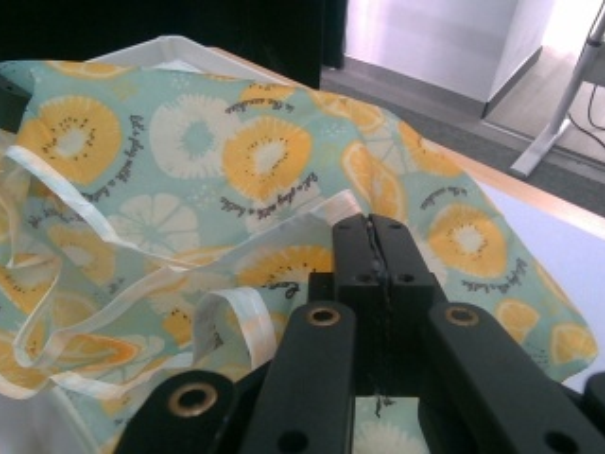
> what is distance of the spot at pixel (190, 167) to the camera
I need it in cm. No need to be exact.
19 centimetres.
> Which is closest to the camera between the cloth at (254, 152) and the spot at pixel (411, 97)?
The cloth at (254, 152).
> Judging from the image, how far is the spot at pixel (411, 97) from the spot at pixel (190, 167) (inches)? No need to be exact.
73 inches.
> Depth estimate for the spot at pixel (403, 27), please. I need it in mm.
1772 millimetres.
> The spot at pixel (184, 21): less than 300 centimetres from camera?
Yes.
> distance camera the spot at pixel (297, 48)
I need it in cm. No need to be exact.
152 centimetres.
